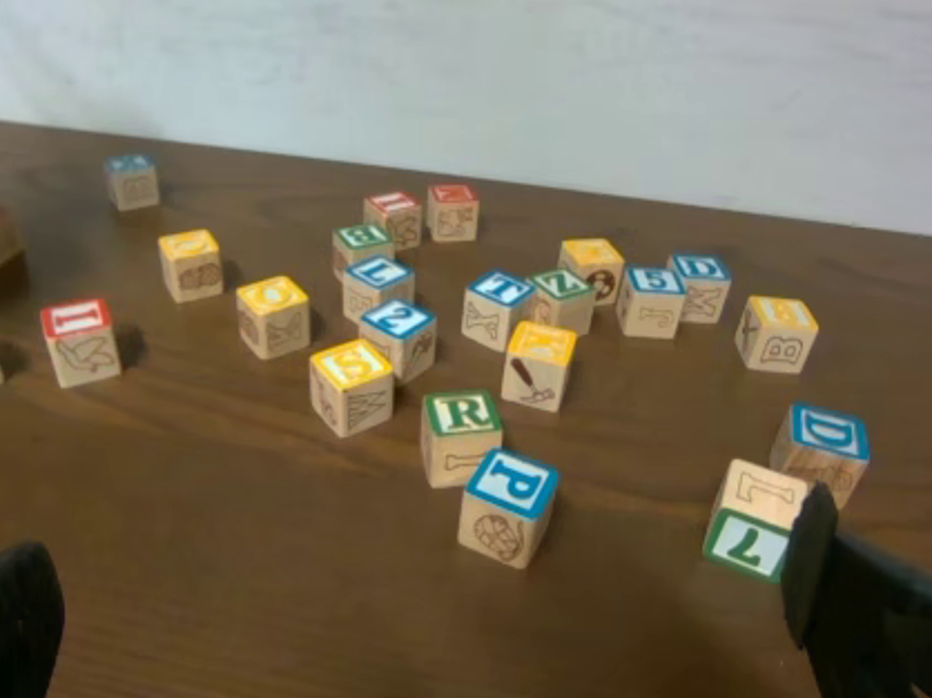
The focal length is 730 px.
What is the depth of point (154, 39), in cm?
59.8
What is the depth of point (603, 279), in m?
0.434
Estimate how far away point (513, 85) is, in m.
0.562
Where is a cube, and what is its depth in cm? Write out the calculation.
Location: (509, 489)
Edges: (488, 555), (525, 457)
Apparent span = √((525 − 488)² + (555 − 457)²) = 105 px
Real span ≈ 4.1 cm
Distance from the camera = focal length × real span ÷ apparent span = 730 × 4.1 ÷ 105 = 28.5 cm
